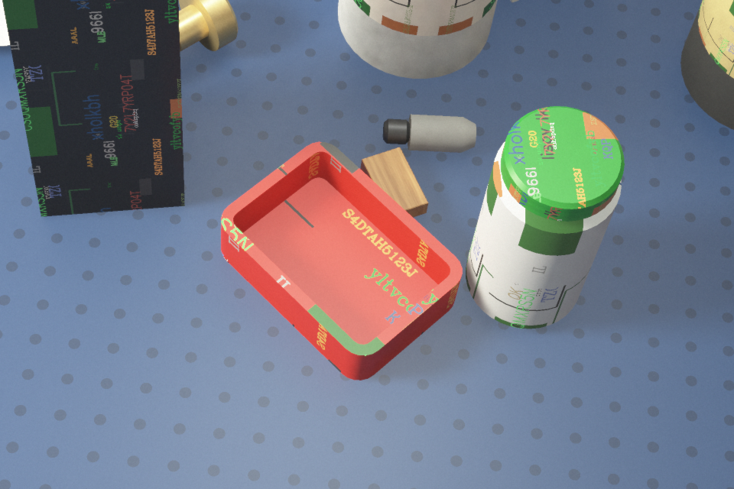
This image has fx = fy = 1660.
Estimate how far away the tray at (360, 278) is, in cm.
84.9
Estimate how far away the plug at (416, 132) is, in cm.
90.2
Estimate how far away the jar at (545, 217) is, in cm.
78.4
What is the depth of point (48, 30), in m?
0.729
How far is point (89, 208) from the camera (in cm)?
86.5
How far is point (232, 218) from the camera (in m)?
0.842
